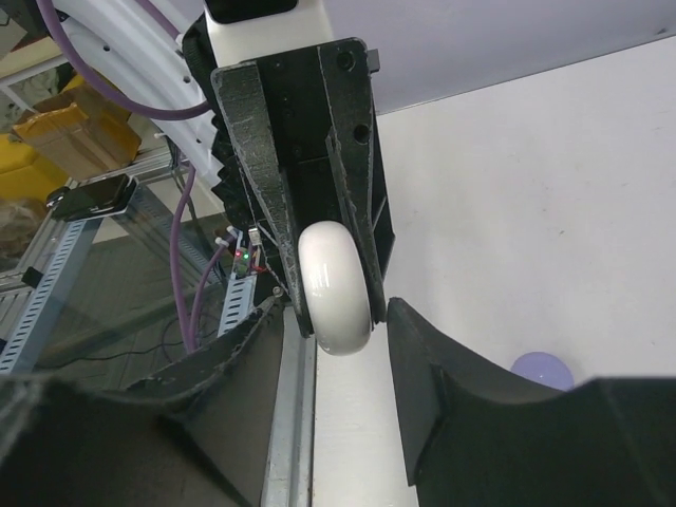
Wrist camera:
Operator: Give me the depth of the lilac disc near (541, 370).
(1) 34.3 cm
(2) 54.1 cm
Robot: 1
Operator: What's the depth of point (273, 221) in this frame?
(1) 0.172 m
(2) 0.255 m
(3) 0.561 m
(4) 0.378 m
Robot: 1
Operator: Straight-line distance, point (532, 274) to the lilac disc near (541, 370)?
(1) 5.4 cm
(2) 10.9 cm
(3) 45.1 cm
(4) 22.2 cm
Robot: 2
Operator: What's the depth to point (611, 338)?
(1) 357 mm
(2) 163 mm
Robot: 1
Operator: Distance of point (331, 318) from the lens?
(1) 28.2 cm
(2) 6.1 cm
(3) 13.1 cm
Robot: 3
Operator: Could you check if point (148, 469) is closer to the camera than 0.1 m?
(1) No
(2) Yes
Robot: 2
